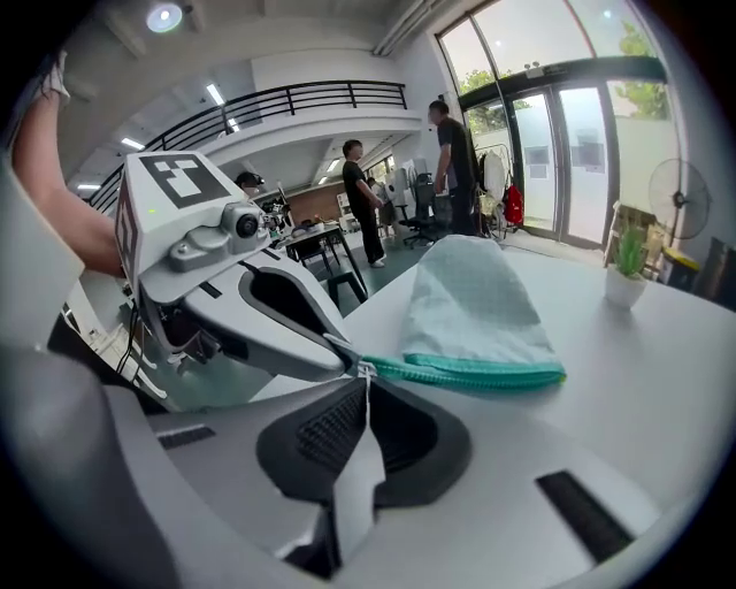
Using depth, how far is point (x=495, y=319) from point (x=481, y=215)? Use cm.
312.7 cm
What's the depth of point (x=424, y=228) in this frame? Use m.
2.723 m
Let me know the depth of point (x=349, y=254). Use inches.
66.5 in
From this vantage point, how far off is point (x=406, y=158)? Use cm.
369.3 cm
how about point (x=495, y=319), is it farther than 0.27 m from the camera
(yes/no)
no
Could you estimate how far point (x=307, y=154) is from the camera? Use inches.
127.0 in
